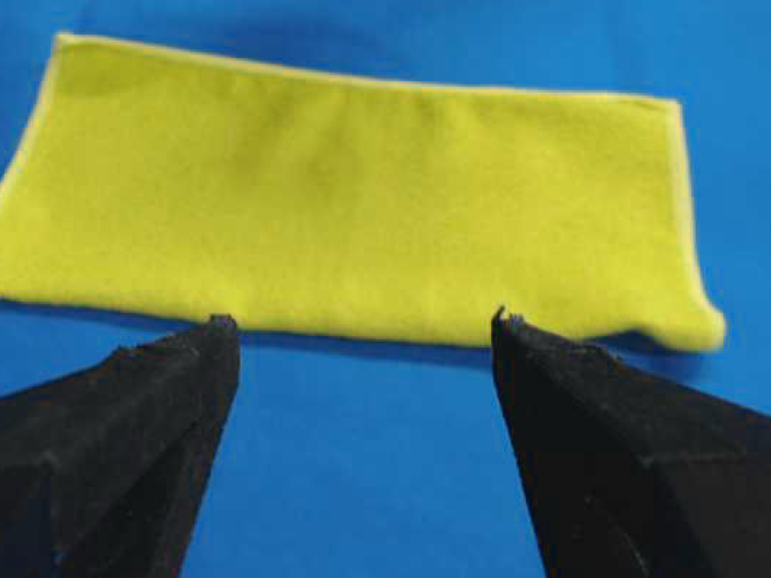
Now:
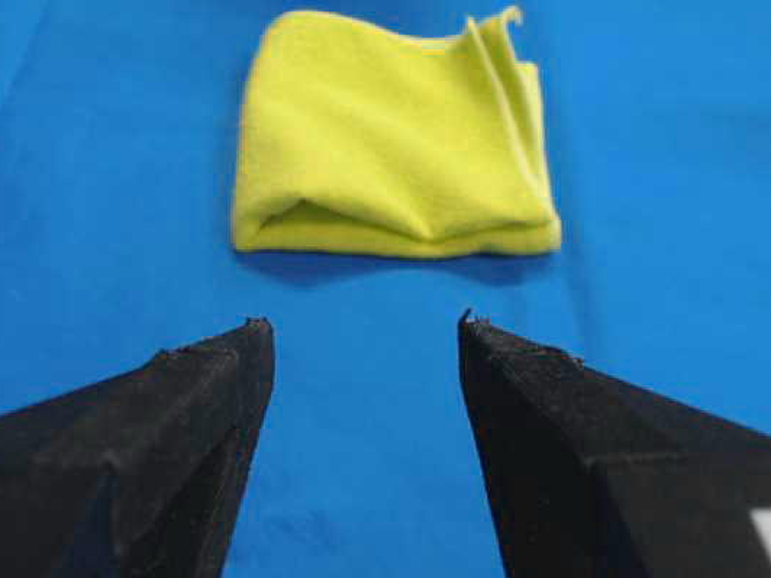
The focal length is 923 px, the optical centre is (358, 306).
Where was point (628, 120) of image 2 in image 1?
[750, 188]
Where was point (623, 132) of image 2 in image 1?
[744, 204]
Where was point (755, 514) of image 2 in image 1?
on the gripper
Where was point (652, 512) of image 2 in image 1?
on the gripper
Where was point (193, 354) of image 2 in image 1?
on the gripper
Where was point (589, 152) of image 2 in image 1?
[702, 231]
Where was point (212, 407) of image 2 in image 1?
on the gripper
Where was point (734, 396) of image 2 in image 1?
out of view
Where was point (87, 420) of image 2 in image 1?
on the gripper
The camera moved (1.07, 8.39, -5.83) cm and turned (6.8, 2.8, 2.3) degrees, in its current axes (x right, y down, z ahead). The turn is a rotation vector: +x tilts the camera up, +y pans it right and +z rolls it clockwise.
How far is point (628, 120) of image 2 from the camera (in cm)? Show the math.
Match in image 1: (750, 188)
Lens distortion: small
With the camera's turn undone = (750, 188) rotated by (-6.8, -2.8, -2.3) degrees = (692, 285)
Disparity in y = 285 - 120 = 165 px
Pixels from centre = 285 - 306 = -21 px
Depth = (focal length × move down - pixels from centre × move ahead) / disparity = (923 × 8.39 - (-21) × (-5.83)) / 165 = (7743.97 - 122.43) / 165 = 7621.54 / 165 = 46.2 cm
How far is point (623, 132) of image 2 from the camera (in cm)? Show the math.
Match in image 1: (744, 204)
Lens distortion: small
With the camera's turn undone = (744, 204) rotated by (-6.8, -2.8, -2.3) degrees = (687, 301)
Disparity in y = 301 - 132 = 169 px
Pixels from centre = 301 - 306 = -5 px
Depth = (focal length × move down - pixels from centre × move ahead) / disparity = (923 × 8.39 - (-5) × (-5.83)) / 169 = (7743.97 - 29.15) / 169 = 7714.82 / 169 = 45.6 cm
